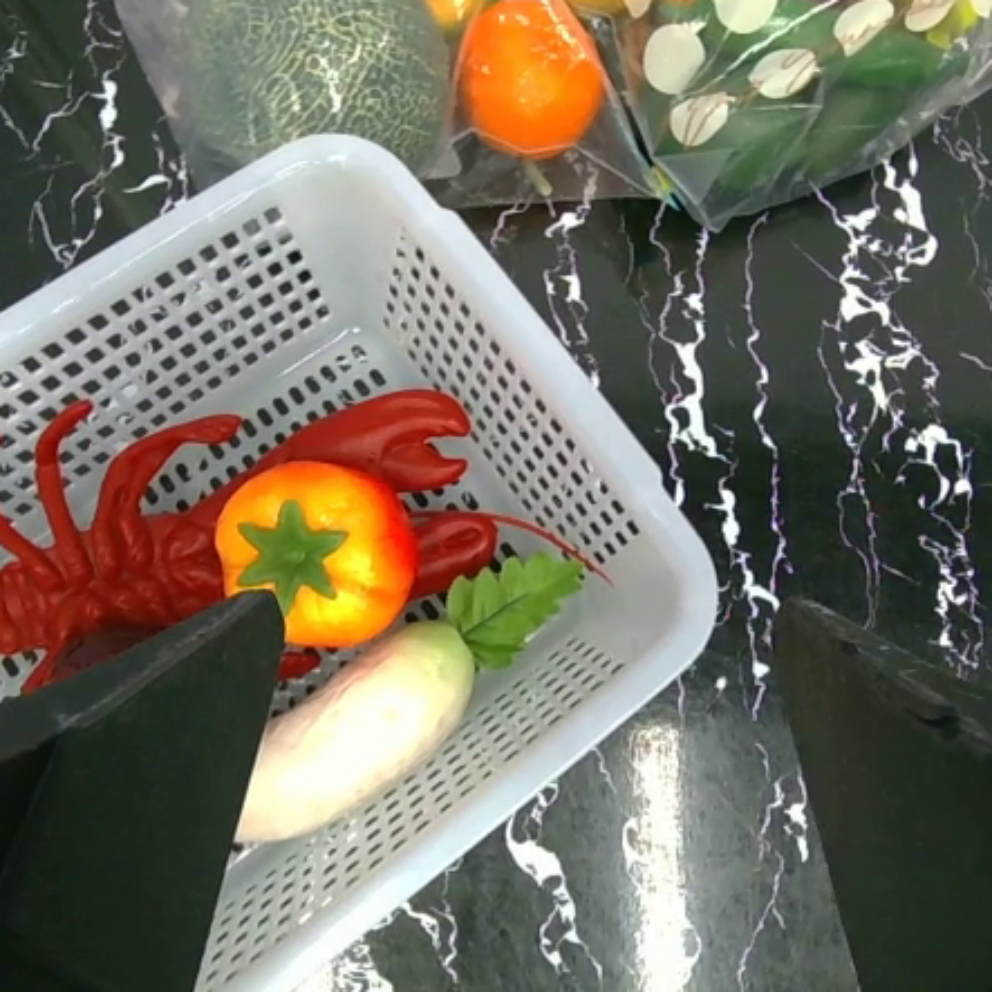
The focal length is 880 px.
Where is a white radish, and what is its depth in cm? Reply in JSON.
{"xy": [357, 722], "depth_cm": 35.2}
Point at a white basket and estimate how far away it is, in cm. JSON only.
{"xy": [334, 175], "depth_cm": 35.7}
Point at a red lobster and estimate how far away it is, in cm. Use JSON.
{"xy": [66, 567], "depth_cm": 36.8}
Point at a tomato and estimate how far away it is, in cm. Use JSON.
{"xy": [316, 547], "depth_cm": 33.1}
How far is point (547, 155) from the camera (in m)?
0.443
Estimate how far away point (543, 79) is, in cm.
41.5
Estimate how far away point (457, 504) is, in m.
0.430
